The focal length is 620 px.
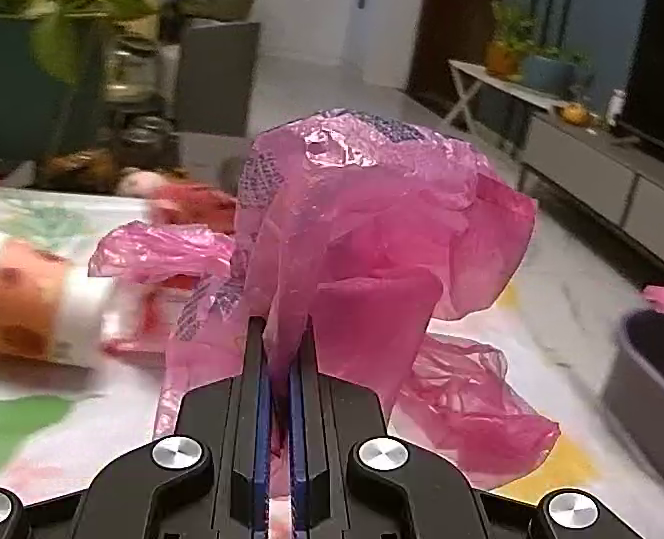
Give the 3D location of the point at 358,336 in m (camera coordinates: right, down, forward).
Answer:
(0.006, 0.015, 0.133)

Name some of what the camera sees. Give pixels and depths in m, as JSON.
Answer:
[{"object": "big pink plastic bag", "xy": [369, 238], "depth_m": 0.128}, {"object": "paper cup", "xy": [29, 305], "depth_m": 0.275}, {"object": "potted green plant", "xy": [9, 28], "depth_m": 0.475}]

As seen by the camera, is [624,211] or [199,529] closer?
[199,529]

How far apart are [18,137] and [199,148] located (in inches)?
21.06

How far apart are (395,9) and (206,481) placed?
15.154 feet

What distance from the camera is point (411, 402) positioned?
0.15 m

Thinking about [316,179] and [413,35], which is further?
[413,35]

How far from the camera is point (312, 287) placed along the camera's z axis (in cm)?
11.3

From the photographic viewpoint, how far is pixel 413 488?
0.250 ft

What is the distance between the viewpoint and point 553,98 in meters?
2.44

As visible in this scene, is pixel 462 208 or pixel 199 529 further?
pixel 462 208

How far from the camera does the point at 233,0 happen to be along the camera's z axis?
338.6 centimetres

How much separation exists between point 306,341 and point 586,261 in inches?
82.49

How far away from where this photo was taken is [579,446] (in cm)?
30.3

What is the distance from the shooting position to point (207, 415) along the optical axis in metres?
0.09

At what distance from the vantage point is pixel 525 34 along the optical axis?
2715mm

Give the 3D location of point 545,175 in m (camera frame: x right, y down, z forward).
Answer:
(0.822, -0.341, 2.224)

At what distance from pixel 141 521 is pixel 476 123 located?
3.47 meters
